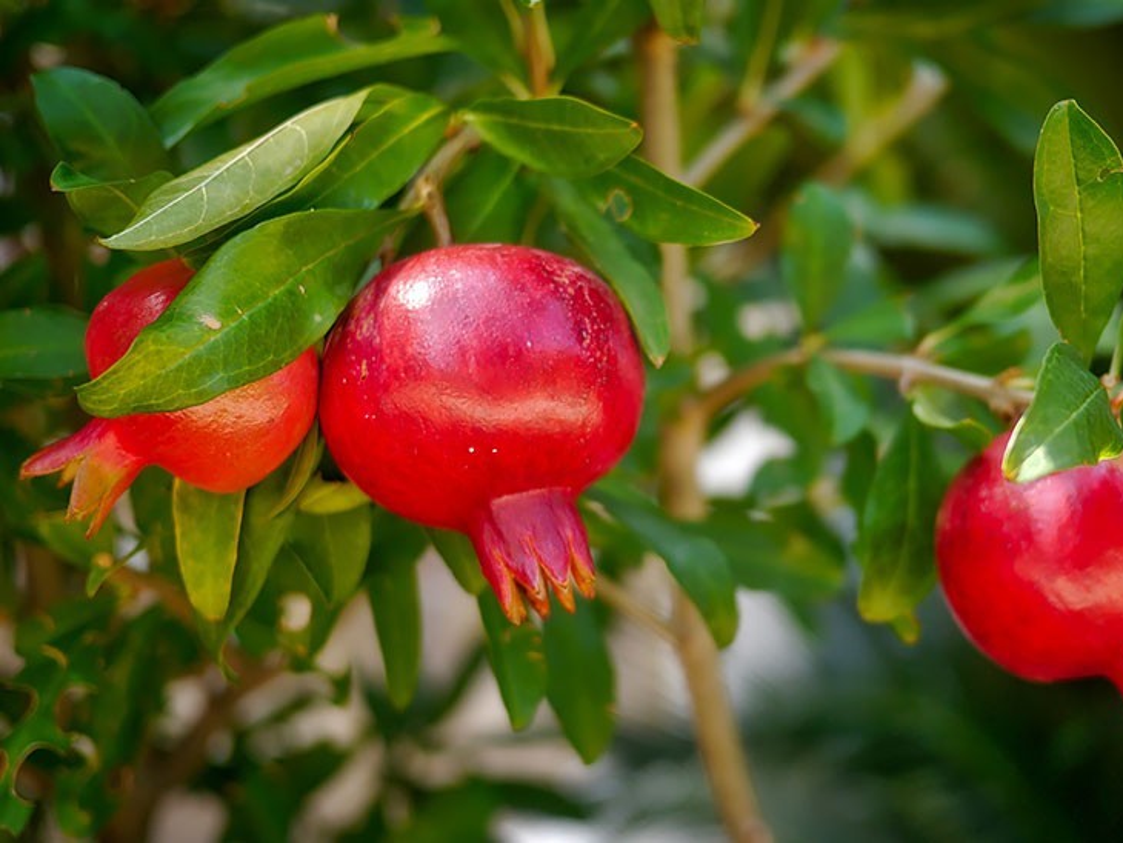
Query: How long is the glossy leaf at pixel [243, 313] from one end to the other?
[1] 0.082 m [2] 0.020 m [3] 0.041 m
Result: 1
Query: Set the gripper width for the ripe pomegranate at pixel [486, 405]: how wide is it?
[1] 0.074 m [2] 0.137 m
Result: 1
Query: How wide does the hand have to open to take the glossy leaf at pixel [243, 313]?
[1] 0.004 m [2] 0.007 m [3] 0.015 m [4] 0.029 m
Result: 4
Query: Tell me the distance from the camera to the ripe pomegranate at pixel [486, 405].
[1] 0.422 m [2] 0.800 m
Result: 1
